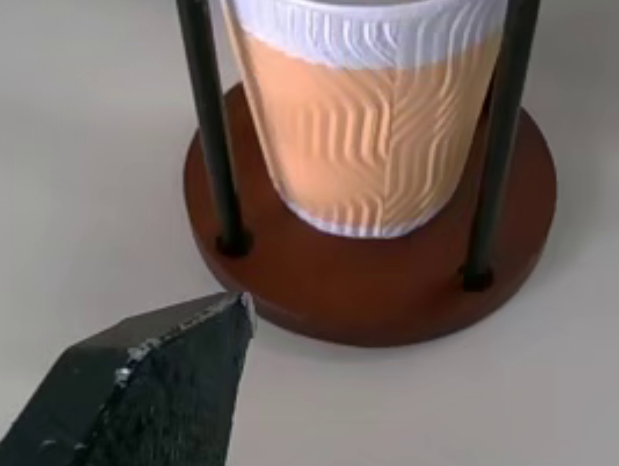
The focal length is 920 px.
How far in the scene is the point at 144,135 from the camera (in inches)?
11.04

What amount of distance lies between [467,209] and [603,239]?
0.041m

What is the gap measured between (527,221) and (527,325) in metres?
0.030

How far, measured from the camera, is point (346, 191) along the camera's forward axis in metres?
0.228

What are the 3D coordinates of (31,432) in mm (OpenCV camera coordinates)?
(-20, 15, 71)

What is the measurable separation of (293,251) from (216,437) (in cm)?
15.3

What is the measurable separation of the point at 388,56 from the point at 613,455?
112mm

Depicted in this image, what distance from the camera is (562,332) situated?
237 millimetres

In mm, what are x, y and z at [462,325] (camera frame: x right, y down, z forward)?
(40, 24, 237)

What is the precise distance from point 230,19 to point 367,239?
75 millimetres

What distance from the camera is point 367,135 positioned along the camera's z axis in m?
0.206

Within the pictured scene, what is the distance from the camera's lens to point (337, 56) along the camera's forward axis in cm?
18.6

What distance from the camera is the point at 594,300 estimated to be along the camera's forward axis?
0.243 m

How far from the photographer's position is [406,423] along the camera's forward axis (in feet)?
0.735

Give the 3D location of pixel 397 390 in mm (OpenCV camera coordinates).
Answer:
(22, 40, 230)

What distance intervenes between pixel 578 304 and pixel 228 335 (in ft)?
0.541

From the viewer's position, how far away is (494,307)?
0.240m

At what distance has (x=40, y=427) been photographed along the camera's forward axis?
71 mm
